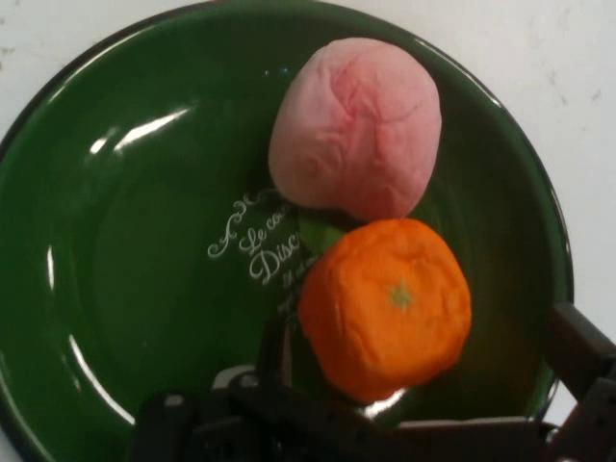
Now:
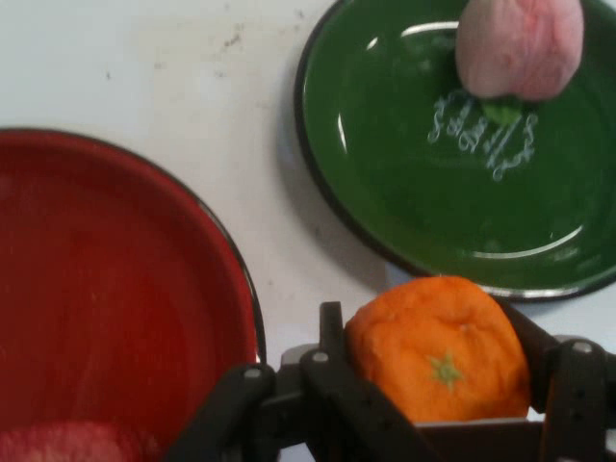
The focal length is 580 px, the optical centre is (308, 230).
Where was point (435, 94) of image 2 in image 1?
[239, 190]
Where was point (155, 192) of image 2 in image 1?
out of view
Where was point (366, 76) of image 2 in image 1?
[144, 148]
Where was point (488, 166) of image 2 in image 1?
[282, 308]
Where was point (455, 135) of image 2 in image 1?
[249, 253]
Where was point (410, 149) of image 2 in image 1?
[175, 264]
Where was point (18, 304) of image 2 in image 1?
out of view
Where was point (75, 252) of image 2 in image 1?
out of view
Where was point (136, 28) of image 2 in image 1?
out of view
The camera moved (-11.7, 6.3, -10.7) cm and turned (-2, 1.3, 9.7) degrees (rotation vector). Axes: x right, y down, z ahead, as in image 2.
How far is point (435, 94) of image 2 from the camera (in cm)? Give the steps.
In image 1: (239, 190)
Lens distortion: small
With the camera's turn undone = (239, 190) rotated by (2, -1.3, -9.7) degrees = (218, 183)
Disparity in x = 218 - 435 = -217 px
Pixels from centre = 218 - 308 = -90 px
Depth = (focal length * move right - pixels from centre * move ahead) / disparity = (580 * (-11.7) - (-90) * (-10.7)) / (-217) = (-6786 - 963) / (-217) = -7749 / (-217) = 35.7 cm
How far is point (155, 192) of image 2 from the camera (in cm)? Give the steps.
In image 1: out of view, so can't triangulate
Estimated depth ~ 29.2 cm
